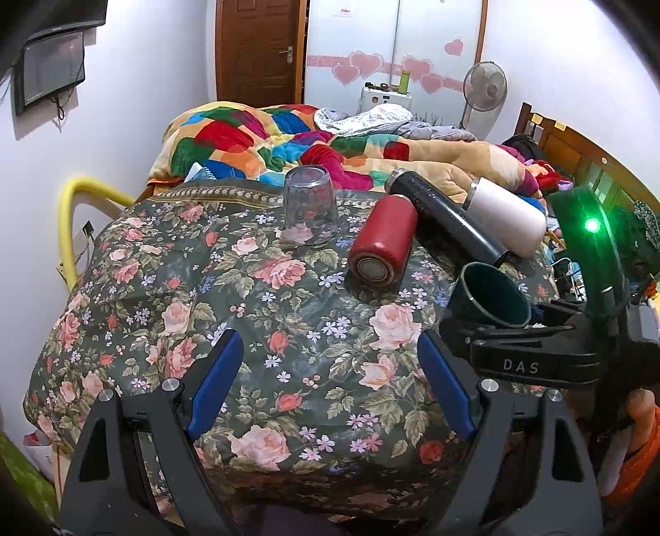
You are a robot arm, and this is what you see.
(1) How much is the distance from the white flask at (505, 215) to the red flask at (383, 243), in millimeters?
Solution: 212 millimeters
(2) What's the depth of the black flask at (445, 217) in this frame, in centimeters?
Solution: 29.1 centimeters
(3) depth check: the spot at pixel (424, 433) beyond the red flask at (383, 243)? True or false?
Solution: false
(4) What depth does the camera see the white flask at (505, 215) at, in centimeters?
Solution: 29.6 centimeters
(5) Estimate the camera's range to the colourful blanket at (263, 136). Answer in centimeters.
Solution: 73.0 centimeters
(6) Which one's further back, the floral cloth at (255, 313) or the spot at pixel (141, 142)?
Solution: the spot at pixel (141, 142)
